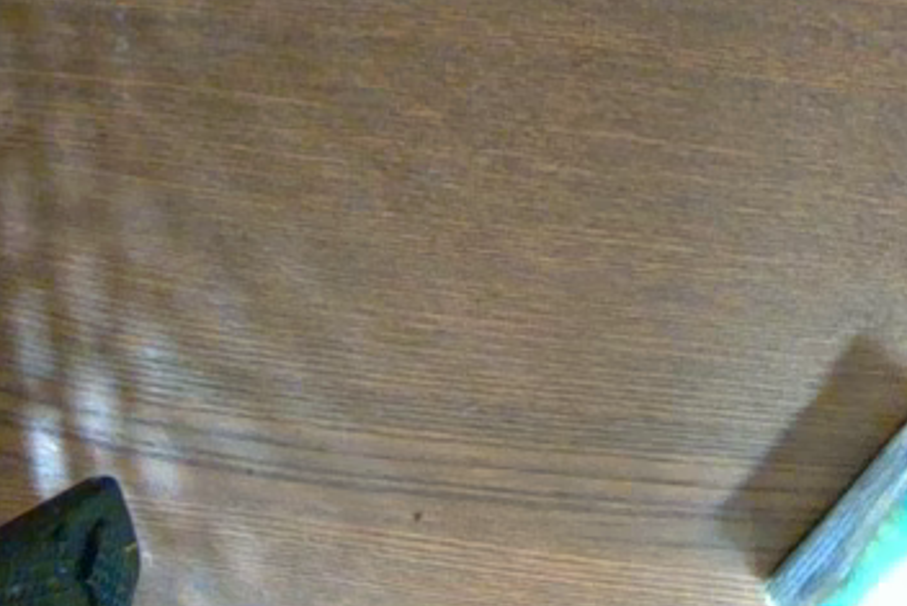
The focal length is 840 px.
Operator: How far forward along the tool axis does the teal packet @ (887,558) sit relative to the gripper's fingertips?
Robot: 10.1 centimetres.
Operator: Determine if the teal packet @ (887,558) is positioned left of the end effector.
Robot: No.
Operator: in gripper frame, up/down to the teal packet @ (887,558)?
Robot: 11.9 centimetres down.
